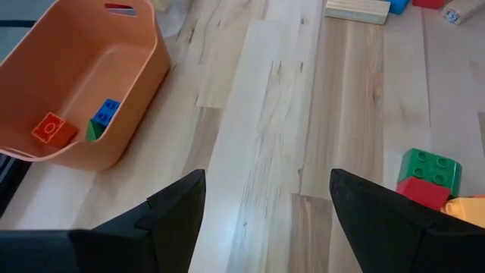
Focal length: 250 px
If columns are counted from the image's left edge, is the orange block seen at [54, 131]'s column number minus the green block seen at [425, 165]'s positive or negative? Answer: negative
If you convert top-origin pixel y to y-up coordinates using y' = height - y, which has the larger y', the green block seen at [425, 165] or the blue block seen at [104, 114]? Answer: the blue block
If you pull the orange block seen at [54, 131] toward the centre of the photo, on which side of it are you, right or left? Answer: right
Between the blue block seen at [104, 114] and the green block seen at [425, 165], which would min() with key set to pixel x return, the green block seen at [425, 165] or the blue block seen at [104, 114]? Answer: the blue block
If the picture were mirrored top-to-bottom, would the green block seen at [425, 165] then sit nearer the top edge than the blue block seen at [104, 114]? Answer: yes
